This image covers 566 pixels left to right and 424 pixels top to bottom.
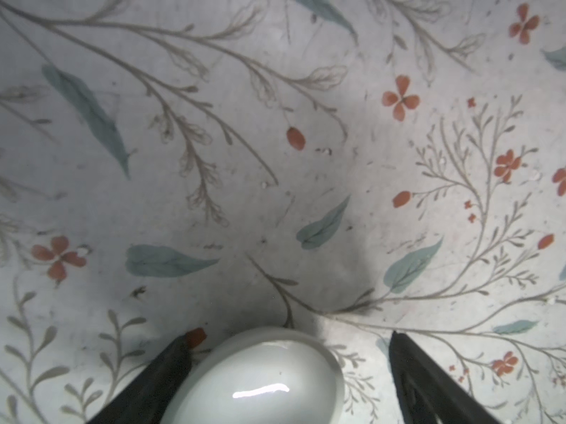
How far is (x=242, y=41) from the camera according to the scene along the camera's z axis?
77 millimetres

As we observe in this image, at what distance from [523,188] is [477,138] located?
3.5 centimetres

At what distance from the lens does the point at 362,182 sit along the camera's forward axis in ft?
0.304

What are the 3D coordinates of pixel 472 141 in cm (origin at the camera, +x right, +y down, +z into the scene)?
(7.8, -2.7, 9.5)

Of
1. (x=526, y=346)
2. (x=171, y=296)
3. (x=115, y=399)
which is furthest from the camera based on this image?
(x=526, y=346)

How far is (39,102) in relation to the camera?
0.242ft

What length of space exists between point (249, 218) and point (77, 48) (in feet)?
0.229

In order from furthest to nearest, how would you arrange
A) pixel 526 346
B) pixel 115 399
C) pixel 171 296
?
pixel 526 346 > pixel 171 296 > pixel 115 399

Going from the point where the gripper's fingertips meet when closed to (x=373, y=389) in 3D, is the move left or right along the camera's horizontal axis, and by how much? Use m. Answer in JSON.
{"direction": "right", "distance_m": 0.043}

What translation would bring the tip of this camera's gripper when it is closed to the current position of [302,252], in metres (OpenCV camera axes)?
(0.006, -0.036, 0.002)

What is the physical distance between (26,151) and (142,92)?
1.53 inches

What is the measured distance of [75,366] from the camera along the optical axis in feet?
0.306

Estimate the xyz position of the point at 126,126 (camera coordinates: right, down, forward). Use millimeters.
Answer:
(-50, -26, 78)

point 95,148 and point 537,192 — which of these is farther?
point 537,192

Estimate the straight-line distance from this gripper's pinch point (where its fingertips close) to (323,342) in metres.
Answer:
0.021

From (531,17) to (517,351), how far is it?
0.150 m

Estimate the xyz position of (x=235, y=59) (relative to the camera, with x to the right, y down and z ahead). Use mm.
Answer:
(-15, -46, 78)

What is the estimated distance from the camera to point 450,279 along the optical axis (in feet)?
0.357

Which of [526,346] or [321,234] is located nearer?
[321,234]

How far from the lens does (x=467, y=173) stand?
3.85 inches

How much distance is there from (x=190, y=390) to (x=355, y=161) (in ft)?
0.319

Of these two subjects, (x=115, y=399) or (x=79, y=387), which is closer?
(x=115, y=399)

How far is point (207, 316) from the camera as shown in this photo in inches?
3.80

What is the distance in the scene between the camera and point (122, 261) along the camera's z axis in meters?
0.087

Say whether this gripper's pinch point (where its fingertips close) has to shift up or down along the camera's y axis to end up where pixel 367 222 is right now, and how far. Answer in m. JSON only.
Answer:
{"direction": "up", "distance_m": 0.047}

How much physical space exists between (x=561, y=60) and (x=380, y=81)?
0.079 metres

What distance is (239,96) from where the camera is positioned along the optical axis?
3.16 inches
